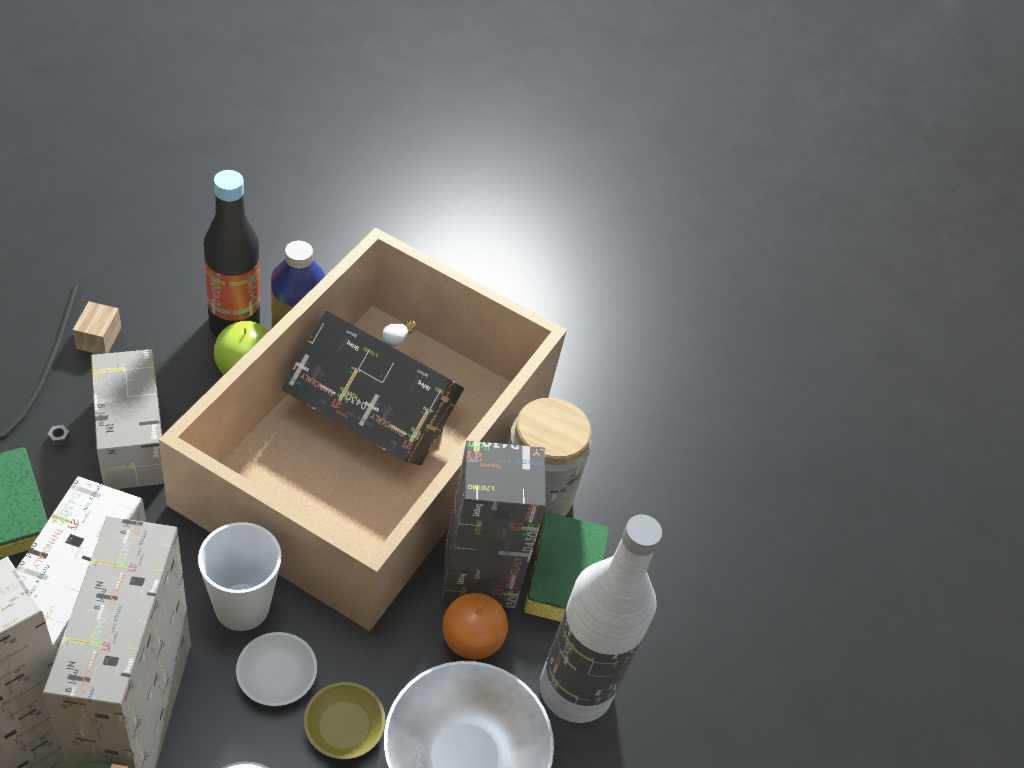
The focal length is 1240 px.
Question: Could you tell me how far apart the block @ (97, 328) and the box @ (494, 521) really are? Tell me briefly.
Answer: That's roughly 0.5 metres.

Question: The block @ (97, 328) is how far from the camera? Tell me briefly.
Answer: About 1.4 metres from the camera.

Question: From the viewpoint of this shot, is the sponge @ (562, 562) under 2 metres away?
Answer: Yes

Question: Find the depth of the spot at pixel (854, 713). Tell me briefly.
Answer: Looks like 1.3 metres.

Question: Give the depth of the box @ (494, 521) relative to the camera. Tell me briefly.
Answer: That's 1.2 metres.

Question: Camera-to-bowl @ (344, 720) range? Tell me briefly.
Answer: Around 1.2 metres.

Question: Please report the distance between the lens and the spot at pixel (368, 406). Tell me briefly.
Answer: Depth: 1.3 metres.

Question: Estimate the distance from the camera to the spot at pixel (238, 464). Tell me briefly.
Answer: It's 1.4 metres away.

